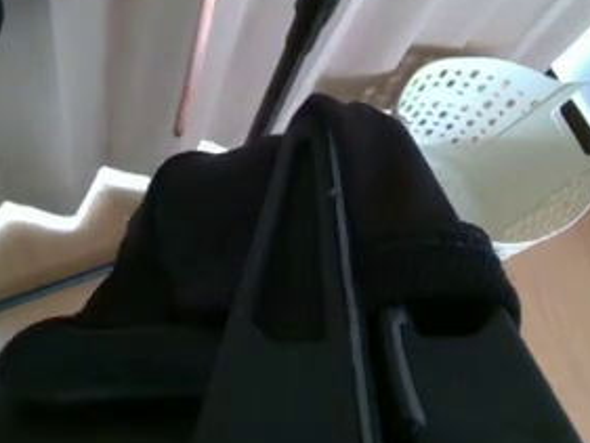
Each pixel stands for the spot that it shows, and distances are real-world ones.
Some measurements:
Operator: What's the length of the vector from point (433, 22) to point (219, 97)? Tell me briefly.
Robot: Going straight from point (433, 22) to point (219, 97) covers 38.4 cm.
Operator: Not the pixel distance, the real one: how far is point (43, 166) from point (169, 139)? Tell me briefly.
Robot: Point (43, 166) and point (169, 139) are 22.1 cm apart.
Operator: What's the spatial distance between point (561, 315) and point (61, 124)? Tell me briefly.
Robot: The Euclidean distance from point (561, 315) to point (61, 124) measures 105.5 cm.
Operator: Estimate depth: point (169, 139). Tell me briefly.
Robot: Along the camera's viewing axis, point (169, 139) is 116.2 cm out.
